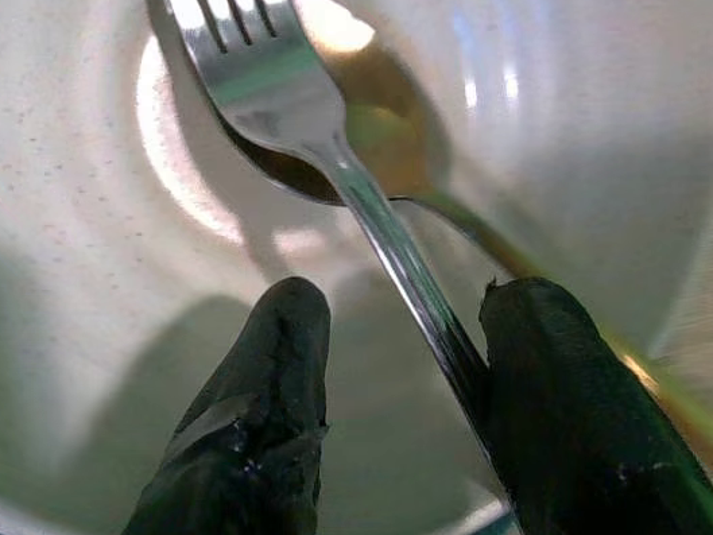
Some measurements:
* **point-to-point distance point (458,38)–point (673,173) (inches):** 2.4
* **point (157,217) ↔ the gold-tinted spoon located at (402,152) distance (inches):** 2.3
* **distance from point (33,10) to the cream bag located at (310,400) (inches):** Not in view
* **point (14,326) depth (inches):** 4.2
* **camera depth of the silver fork located at (281,95) (inches):** 4.8
